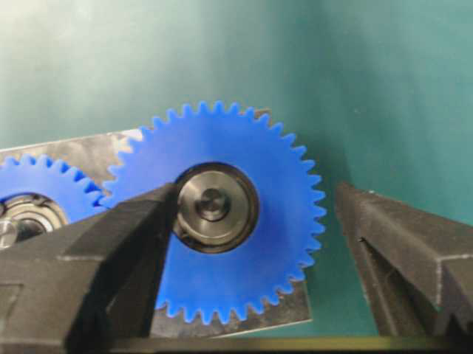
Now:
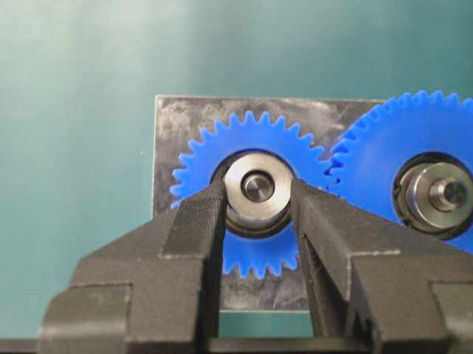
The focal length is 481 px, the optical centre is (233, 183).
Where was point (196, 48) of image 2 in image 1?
[9, 104]
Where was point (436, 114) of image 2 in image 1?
[203, 124]
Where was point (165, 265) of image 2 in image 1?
on the gripper
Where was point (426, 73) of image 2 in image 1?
[245, 87]
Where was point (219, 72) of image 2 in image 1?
[35, 124]
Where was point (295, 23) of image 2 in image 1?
[107, 62]
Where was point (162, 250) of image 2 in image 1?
on the gripper
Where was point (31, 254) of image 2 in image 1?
out of view
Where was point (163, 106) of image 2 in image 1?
out of view
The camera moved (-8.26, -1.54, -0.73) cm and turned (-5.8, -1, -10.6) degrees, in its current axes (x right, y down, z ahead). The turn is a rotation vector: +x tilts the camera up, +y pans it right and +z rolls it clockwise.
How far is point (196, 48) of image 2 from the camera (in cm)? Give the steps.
Same point in image 1: (9, 104)
Lens distortion: small
With the camera's turn undone = (9, 104) rotated by (5.8, 1, 10.6) degrees = (37, 14)
Disparity in x = 37 - 196 = -159 px
Pixels from centre = 37 - 233 = -196 px
Depth = (focal length * move right - pixels from centre * move ahead) / disparity = (481 * (-8.26) - (-196) * (-0.73)) / (-159) = (-3973.06 - 143.08) / (-159) = -4116.14 / (-159) = 25.9 cm
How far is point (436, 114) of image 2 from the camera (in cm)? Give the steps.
Same point in image 1: (203, 124)
Lens distortion: small
With the camera's turn undone = (203, 124) rotated by (5.8, 1, 10.6) degrees = (227, 70)
Disparity in x = 227 - 436 = -209 px
Pixels from centre = 227 - 233 = -6 px
Depth = (focal length * move right - pixels from centre * move ahead) / disparity = (481 * (-8.26) - (-6) * (-0.73)) / (-209) = (-3973.06 - 4.38) / (-209) = -3977.44 / (-209) = 19.0 cm
